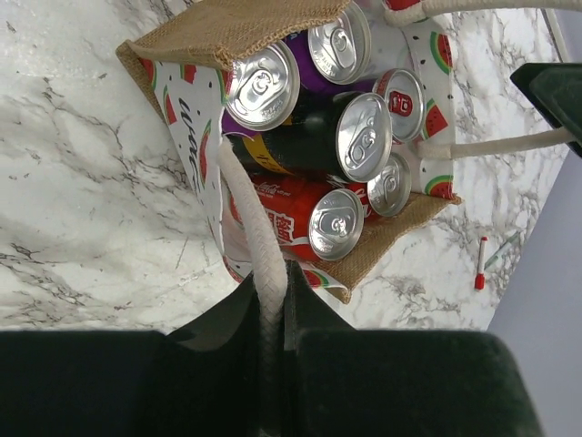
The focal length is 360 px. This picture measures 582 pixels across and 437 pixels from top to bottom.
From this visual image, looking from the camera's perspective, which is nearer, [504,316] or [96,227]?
[96,227]

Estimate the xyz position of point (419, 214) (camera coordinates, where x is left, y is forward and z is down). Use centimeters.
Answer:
(-10.0, 28.5, -0.7)

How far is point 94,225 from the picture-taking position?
0.922 feet

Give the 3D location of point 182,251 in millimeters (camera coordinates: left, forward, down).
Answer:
(103, 328, 26)

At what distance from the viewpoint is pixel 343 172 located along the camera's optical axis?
0.208 metres

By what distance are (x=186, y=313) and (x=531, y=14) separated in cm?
67.7

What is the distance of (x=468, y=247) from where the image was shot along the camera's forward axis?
63.0 cm

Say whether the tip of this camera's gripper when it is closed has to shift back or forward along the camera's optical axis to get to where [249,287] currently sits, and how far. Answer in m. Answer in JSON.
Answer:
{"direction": "back", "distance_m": 0.041}

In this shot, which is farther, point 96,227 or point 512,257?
point 512,257

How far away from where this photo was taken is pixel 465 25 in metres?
0.476

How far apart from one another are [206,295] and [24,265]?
0.499 ft

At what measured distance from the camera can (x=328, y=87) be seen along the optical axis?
0.229m

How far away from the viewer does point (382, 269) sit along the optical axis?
0.504 metres

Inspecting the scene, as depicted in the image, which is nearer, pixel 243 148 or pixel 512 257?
pixel 243 148

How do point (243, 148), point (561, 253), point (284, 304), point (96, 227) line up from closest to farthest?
point (284, 304)
point (243, 148)
point (96, 227)
point (561, 253)

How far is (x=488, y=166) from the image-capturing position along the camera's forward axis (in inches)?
23.64

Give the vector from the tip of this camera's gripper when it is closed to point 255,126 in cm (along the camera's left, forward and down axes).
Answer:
(1.4, 5.0, -7.3)

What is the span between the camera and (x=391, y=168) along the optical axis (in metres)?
0.269

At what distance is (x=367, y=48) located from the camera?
0.235 meters

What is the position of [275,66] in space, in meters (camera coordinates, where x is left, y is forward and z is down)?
(0.010, 0.193, -0.085)

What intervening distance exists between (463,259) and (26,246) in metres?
0.621

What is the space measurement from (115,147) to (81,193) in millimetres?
44

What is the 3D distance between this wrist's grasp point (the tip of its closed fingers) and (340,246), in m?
0.102

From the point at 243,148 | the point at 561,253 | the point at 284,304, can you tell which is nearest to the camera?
the point at 284,304

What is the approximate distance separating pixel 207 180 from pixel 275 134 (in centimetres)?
6.5

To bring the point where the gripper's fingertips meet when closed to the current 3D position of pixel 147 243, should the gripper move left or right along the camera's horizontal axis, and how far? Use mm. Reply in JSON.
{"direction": "left", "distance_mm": 120}

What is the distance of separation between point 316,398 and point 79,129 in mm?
291
